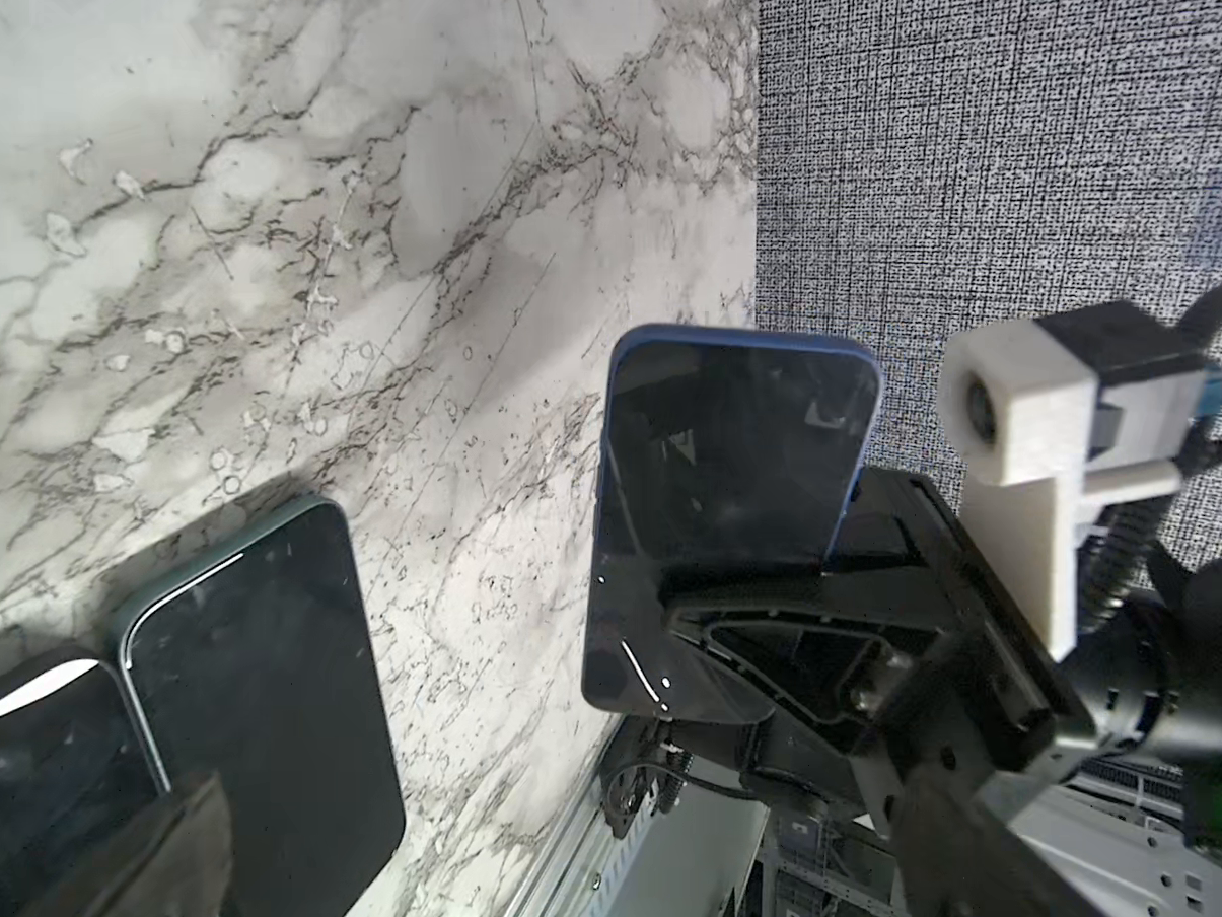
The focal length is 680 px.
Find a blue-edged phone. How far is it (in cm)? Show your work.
Location: (736, 411)
Edge pixels: (596, 509), (835, 538)
Span in the image = sqrt((835 - 596)^2 + (538 - 509)^2) = 241 px
Actual span ≈ 7.0 cm
Distance from the camera = focal length * actual span / span in the image = 680 * 7.0 / 241 = 19.8 cm
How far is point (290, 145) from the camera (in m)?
0.195
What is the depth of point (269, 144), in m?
0.189
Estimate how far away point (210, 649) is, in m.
0.182
